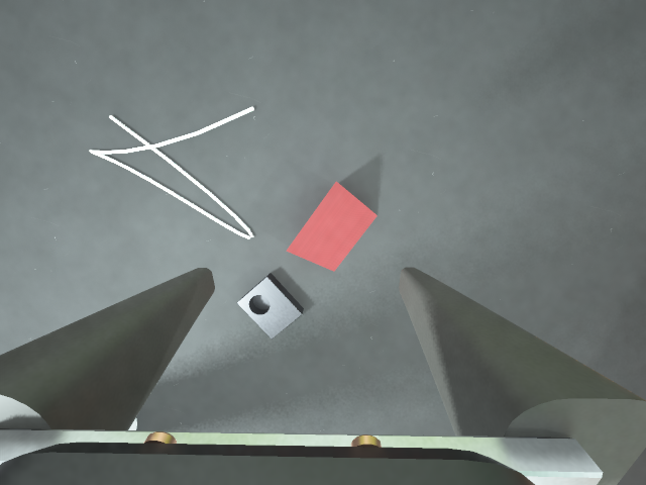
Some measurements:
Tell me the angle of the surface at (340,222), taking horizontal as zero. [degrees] 40 degrees
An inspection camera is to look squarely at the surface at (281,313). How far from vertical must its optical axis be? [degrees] 0 degrees
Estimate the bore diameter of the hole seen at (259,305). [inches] 1.0 inches
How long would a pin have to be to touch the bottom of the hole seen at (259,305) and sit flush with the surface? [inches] 0.6 inches
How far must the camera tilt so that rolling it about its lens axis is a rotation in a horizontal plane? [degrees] 10 degrees
